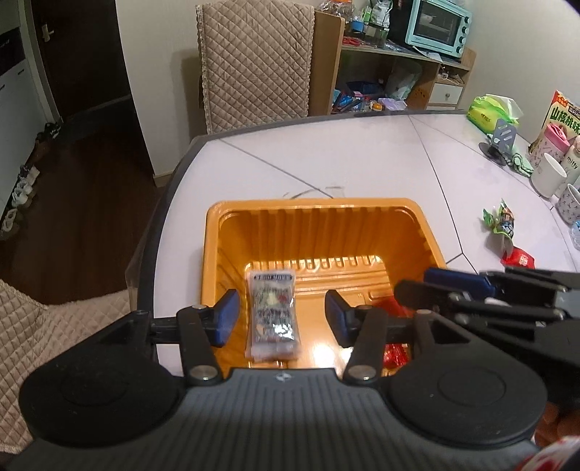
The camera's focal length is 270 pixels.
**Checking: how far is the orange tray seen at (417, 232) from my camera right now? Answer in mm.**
250 mm

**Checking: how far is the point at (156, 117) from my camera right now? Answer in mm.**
1121 mm

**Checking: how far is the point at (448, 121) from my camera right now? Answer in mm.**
573 mm

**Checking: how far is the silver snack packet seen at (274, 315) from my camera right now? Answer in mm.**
227 mm

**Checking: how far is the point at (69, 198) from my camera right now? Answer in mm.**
1326 mm

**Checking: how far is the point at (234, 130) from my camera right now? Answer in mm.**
450 mm

